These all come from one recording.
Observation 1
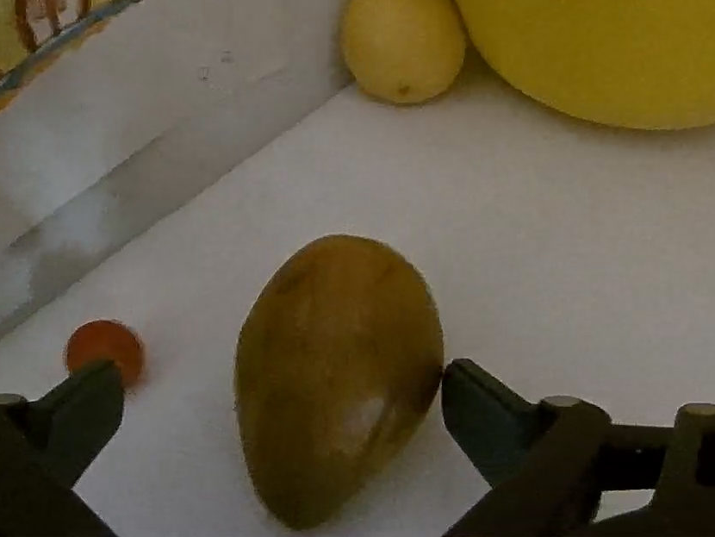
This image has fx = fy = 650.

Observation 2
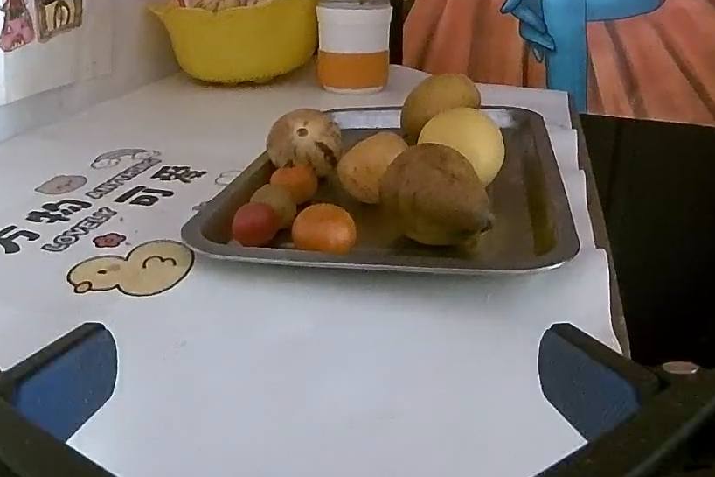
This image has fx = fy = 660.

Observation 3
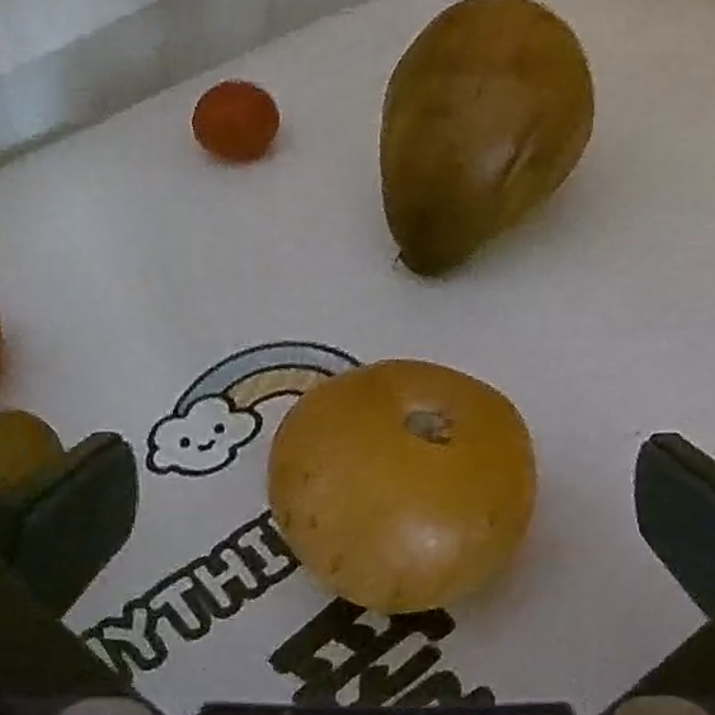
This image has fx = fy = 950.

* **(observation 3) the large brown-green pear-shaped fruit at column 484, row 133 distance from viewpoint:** 0.218 m
